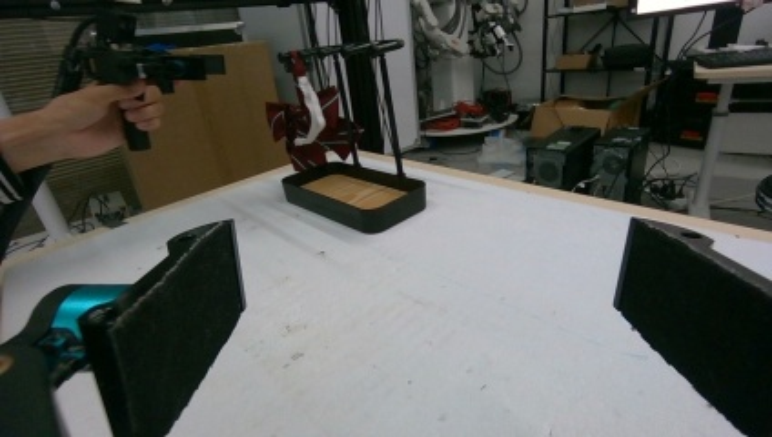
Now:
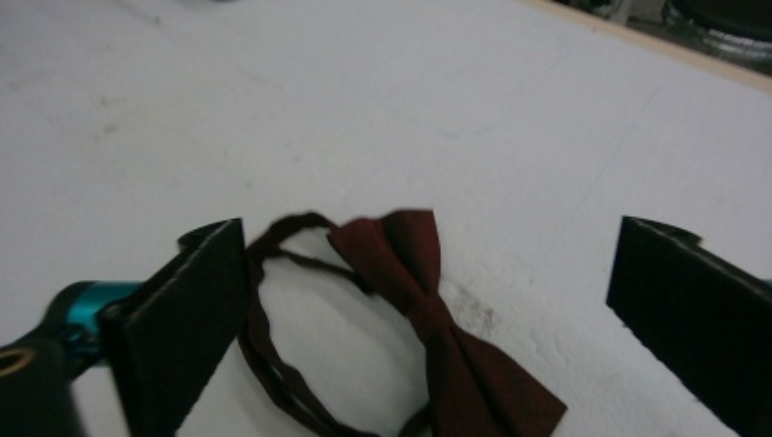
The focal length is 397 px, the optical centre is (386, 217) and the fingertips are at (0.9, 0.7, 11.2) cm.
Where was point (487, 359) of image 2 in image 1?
out of view
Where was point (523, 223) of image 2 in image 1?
out of view
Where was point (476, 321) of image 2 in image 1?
out of view
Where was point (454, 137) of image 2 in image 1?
[644, 360]
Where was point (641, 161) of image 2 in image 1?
out of view
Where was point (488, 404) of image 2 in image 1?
out of view
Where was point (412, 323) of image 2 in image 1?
out of view
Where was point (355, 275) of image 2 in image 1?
out of view
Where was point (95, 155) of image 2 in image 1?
[287, 384]
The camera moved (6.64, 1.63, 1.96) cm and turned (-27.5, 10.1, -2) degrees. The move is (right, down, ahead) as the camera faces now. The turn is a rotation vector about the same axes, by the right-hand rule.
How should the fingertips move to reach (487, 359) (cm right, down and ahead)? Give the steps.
Same point in image 1: out of view, so can't triangulate
Depth by eye ≈ 15.5 cm
Right of the camera = (x - centre x) * depth / focal length = (487 - 386) * 15.5 / 397 = 3.9 cm
Down from the camera = (y - centre y) * depth / focal length = (359 - 217) * 15.5 / 397 = 5.5 cm
Offset = (right, down, depth) - fingertips = (3.9, 5.5, 15.5) - (0.9, 0.7, 11.2) = (3.0, 4.8, 4.3) cm
Between the fingers? no
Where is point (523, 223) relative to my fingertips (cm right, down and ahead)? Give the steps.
Same point in image 1: out of view, so can't triangulate
Depth by eye ≈ 21.6 cm
Right of the camera = (x - centre x) * depth / focal length = (523 - 386) * 21.6 / 397 = 7.5 cm
Down from the camera = (y - centre y) * depth / focal length = (223 - 217) * 21.6 / 397 = 0.3 cm
Offset = (right, down, depth) - fingertips = (7.5, 0.3, 21.6) - (0.9, 0.7, 11.2) = (6.6, -0.4, 10.4) cm
Between the fingers? no
